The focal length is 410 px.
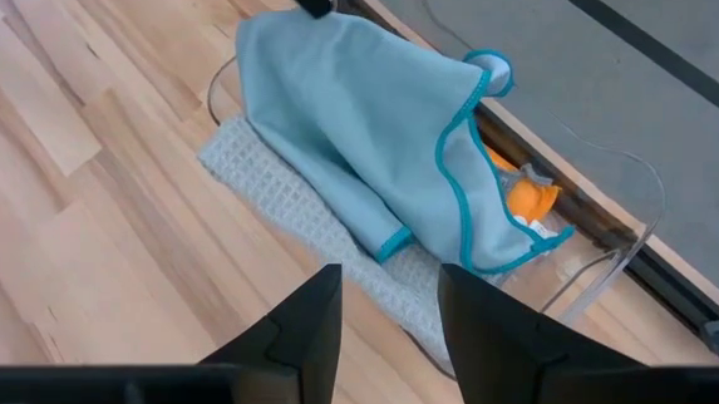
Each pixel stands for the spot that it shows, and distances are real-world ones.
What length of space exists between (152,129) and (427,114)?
0.848 feet

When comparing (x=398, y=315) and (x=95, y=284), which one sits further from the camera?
(x=95, y=284)

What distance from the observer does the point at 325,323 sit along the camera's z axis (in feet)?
0.245

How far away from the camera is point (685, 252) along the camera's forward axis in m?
1.132

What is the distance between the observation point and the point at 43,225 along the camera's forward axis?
0.357 m

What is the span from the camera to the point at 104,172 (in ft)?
1.211

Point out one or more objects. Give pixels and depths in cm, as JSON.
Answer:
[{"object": "blue towel", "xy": [362, 131], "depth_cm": 27.4}, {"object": "orange towel", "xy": [527, 197], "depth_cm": 31.2}, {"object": "grey towel", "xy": [285, 187], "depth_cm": 24.5}]

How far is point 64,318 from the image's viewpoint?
1.090ft

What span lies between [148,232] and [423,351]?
0.825 ft

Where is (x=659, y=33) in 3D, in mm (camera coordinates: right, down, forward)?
(990, -557, 1343)

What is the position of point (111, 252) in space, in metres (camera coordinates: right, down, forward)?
(-0.214, 0.044, 0.347)

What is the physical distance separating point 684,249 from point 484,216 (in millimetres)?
1192

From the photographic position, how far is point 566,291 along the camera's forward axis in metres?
0.317

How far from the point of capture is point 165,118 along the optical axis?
0.382 metres

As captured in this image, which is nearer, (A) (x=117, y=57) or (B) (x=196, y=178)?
(B) (x=196, y=178)

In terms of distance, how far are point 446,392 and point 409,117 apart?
0.204 metres

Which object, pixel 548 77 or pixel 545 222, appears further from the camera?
pixel 548 77

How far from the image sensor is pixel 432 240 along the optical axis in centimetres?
27.4
